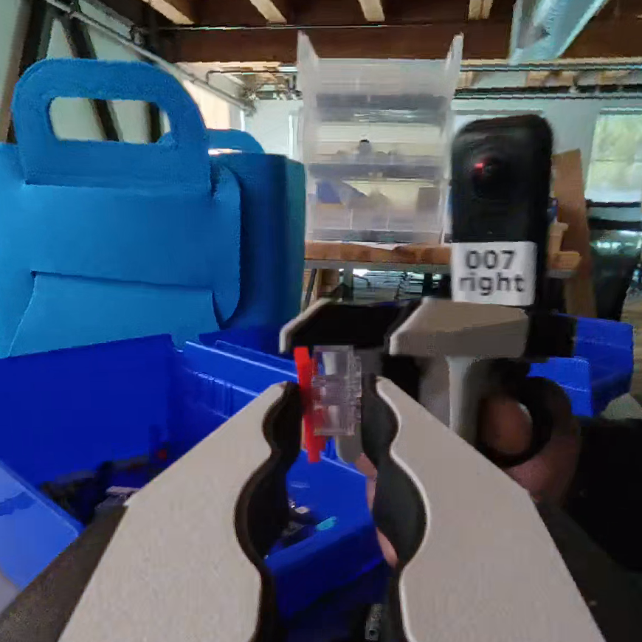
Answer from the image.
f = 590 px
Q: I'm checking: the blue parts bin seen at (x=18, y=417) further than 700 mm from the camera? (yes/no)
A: no
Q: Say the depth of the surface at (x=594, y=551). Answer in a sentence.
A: The distance from the camera to the surface at (x=594, y=551) is 80 mm.
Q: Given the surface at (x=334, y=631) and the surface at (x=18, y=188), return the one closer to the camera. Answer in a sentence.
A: Between the surface at (x=334, y=631) and the surface at (x=18, y=188), the one closer to the camera is the surface at (x=334, y=631).
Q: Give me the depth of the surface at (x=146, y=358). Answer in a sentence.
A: The scene depth at the surface at (x=146, y=358) is 525 mm.
